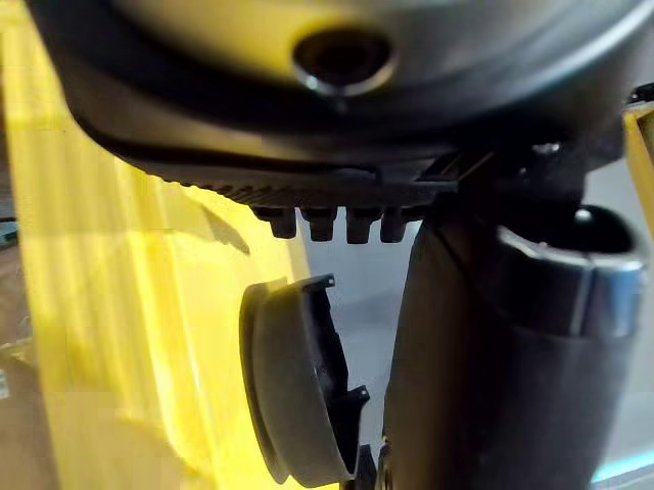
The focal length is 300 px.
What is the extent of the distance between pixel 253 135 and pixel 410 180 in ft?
0.102

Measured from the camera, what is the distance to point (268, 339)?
0.608 feet

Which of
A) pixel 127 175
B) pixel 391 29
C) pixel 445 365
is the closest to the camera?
pixel 391 29

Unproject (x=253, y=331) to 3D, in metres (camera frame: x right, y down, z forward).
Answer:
(-0.059, 0.047, 0.205)

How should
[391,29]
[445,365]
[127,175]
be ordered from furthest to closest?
[127,175] > [445,365] > [391,29]

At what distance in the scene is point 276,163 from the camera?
0.057 meters

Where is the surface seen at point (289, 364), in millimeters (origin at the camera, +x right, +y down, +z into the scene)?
(-30, 61, 177)

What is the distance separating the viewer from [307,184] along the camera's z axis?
0.218ft

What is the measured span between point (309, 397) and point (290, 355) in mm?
26

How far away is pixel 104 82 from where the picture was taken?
0.045 meters

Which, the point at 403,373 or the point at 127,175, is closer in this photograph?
the point at 403,373

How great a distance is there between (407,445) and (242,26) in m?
0.090

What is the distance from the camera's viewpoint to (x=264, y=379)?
0.597 feet

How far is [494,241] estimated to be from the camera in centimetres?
5.0

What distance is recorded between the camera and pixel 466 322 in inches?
2.20

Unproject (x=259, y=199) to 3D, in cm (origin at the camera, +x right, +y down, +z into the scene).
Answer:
(-2.3, -1.7, 8.4)

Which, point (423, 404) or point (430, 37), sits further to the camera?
point (423, 404)

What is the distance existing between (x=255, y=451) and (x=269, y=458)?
2.1 cm

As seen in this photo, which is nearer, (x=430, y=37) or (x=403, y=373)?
(x=430, y=37)

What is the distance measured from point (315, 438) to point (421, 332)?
142 millimetres

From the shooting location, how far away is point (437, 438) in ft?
0.217

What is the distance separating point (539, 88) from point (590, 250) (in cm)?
2.7

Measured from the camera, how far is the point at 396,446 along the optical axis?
0.083 metres
